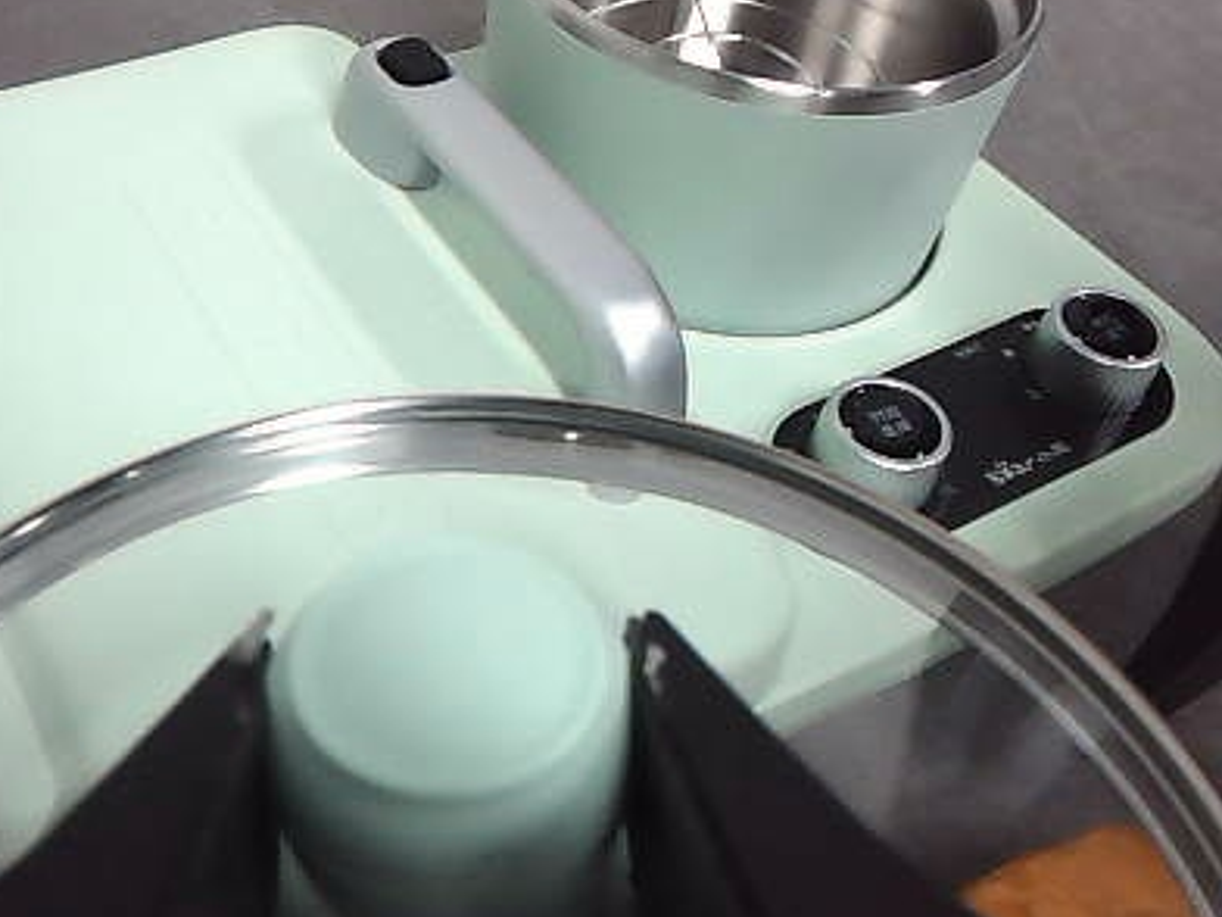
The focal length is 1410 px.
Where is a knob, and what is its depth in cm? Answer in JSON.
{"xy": [880, 438], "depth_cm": 35.9}
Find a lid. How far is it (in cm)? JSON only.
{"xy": [977, 737], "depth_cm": 16.9}
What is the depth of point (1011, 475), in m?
0.376
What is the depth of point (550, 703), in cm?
11.0
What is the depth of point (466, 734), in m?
0.107
